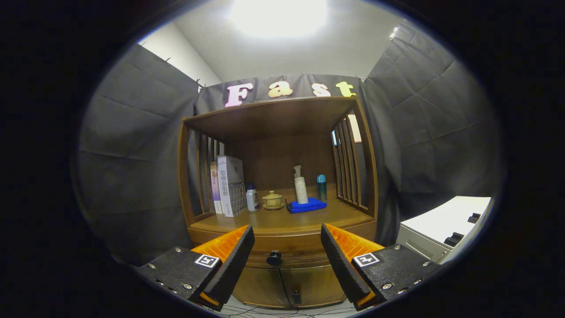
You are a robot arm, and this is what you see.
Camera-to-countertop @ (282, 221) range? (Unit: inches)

16.3 in.

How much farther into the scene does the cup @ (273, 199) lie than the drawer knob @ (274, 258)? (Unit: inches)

10.4 in.

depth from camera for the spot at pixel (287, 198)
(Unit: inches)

26.0 in.

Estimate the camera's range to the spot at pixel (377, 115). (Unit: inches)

39.9 in.

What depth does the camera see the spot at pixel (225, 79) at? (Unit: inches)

85.4 in.

